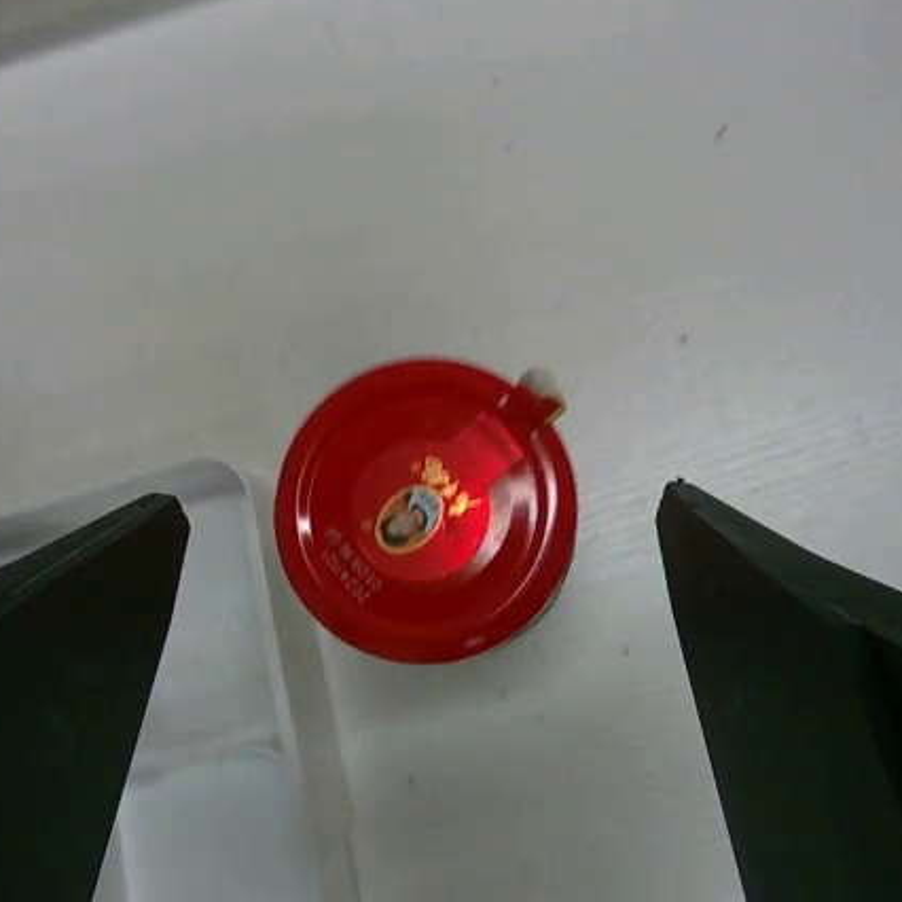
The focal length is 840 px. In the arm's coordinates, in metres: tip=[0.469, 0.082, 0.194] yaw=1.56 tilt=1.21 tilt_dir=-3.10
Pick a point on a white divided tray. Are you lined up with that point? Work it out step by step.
White divided tray: pixel (233, 816)
Going straight down, the gripper lands at: (441, 533)
Offset right in the image ≈ -0.096 m
Offset up in the image ≈ -0.072 m
Image right, in the arm's axes = (cos(yaw), sin(yaw)) = (cos(1.56), sin(1.56)) = (0.011, 1.000)
Image up, in the arm's axes = (-sin(yaw), cos(yaw)) = (-1.000, 0.011)
Move = offset right × image right + offset up × image up = -0.096 × (0.011, 1.000) + (-0.072) × (-1.000, 0.011) = (0.071, -0.097) m
Target = tip + move = (0.469, 0.082) + (0.071, -0.097) = (0.540, -0.015) m
Distance to move = √(0.071² + (-0.097)²) = 0.120 m
Lined up (within 0.02 m)? 0.120 ≥ 0.02, so no
